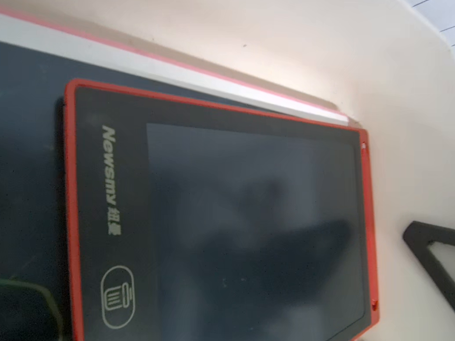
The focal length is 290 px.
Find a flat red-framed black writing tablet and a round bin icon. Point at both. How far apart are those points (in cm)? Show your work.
Flat red-framed black writing tablet: pixel (223, 244), depth ≈ 14.0 cm
Round bin icon: pixel (118, 296), depth ≈ 10.9 cm
Difference across the image ≈ 4.3 cm
Depth difference = 14.0 − 10.9 = 3.1 cm
Total distance = √(difference across the image² + depth difference²) = √(4.3² + 3.1²) = 5.3 cm
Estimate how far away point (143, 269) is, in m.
0.12
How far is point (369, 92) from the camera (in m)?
0.20
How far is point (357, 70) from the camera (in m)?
0.19
